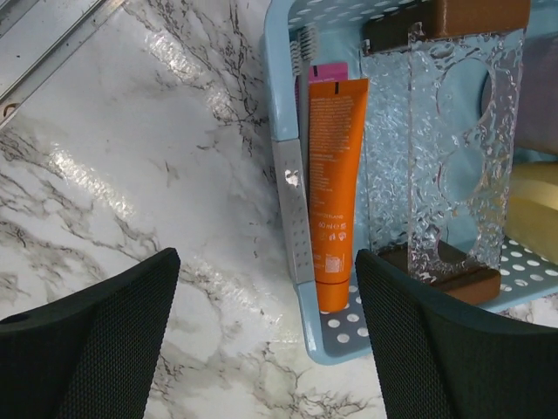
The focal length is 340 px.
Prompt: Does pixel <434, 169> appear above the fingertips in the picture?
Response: Yes.

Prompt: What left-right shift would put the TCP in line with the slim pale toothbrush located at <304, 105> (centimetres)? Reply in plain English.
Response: The off-center distance of the slim pale toothbrush located at <304, 105> from the gripper centerline is 2.2 cm to the right.

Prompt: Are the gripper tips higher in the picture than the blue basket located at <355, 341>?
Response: Yes.

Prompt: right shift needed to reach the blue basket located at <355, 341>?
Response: yes

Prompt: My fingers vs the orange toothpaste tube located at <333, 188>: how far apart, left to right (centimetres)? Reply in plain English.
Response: Centering the tool tip on the orange toothpaste tube located at <333, 188> calls for a sideways translation of 3.9 cm to the right.

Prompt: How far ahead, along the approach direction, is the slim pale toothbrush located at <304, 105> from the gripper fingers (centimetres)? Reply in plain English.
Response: The slim pale toothbrush located at <304, 105> lies ahead of the gripper tips, along the gripper axis, by 11.7 cm.

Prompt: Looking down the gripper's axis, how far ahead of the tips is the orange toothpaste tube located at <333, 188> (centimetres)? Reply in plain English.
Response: Measured along the approach axis, the fingertips are short of the orange toothpaste tube located at <333, 188> by 6.6 cm.

